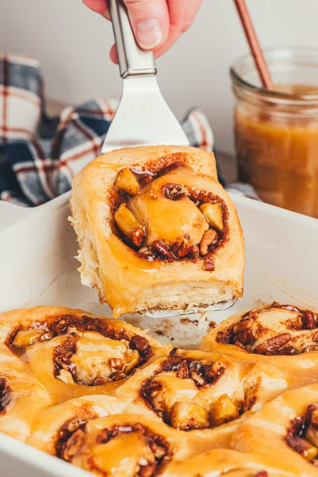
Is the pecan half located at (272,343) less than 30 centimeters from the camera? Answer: No
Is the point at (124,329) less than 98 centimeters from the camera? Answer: Yes
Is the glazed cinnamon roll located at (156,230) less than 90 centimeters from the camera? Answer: Yes
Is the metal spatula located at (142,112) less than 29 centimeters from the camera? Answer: No
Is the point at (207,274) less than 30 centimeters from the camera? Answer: No
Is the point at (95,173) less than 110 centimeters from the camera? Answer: Yes
